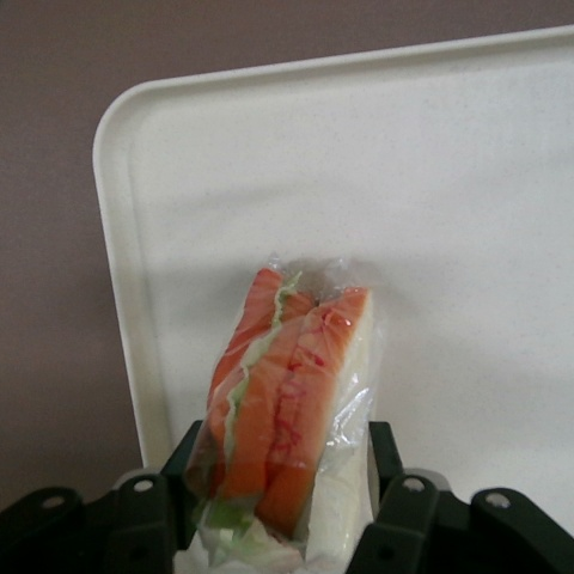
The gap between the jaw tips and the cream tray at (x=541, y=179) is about 14.9 cm.
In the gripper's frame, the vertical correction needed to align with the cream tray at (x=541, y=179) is 9.4 cm up.
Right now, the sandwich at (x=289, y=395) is 3.8 cm from the gripper tips.
